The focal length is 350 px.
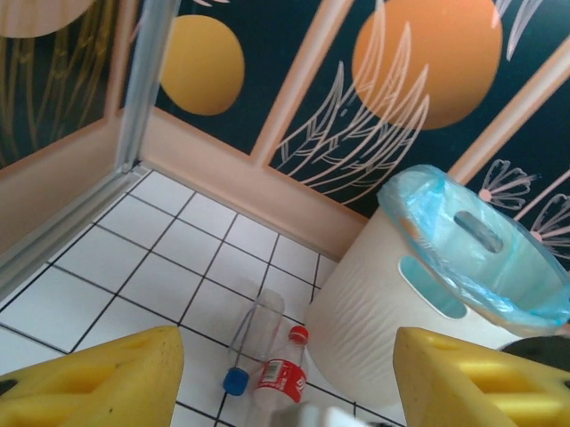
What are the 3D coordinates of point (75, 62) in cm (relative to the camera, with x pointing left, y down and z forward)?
(28.4, -20.9, 47.7)

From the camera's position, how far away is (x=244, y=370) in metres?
0.506

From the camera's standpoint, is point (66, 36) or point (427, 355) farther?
point (66, 36)

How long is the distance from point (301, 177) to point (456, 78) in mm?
327

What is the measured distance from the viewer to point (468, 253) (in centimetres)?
58.8

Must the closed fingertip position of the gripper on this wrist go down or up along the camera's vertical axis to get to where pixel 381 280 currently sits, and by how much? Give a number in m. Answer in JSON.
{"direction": "down", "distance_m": 0.048}

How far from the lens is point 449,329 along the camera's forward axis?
401 millimetres

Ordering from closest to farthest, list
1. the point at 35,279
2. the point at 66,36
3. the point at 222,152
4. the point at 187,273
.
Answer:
the point at 66,36
the point at 35,279
the point at 187,273
the point at 222,152

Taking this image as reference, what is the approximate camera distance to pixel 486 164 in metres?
0.641

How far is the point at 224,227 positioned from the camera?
0.707 meters

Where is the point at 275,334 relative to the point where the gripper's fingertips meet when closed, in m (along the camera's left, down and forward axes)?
(0.013, 0.146, 0.436)

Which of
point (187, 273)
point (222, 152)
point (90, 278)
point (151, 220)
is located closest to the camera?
point (90, 278)

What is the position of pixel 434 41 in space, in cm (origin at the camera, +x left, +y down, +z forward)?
(-23.8, -27.5, 55.1)

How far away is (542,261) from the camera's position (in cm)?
50.0

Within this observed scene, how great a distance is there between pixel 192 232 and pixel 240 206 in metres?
0.152

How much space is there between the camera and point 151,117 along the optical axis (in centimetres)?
71.9

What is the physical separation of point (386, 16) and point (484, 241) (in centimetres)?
39.3

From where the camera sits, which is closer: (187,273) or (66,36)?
(66,36)

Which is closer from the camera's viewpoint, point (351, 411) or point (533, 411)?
point (533, 411)

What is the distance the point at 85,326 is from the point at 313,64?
1.750 ft

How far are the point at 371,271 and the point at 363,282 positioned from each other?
23 mm

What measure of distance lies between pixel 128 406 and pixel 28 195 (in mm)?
554

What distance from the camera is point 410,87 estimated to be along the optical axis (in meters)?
0.595

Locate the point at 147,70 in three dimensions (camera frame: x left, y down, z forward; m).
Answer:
(0.249, -0.266, 0.642)

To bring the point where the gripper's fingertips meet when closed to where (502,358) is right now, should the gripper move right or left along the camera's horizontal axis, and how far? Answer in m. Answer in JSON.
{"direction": "right", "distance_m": 0.044}

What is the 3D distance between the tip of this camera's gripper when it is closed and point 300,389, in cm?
41.8

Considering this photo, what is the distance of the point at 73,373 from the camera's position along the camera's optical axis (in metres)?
0.070
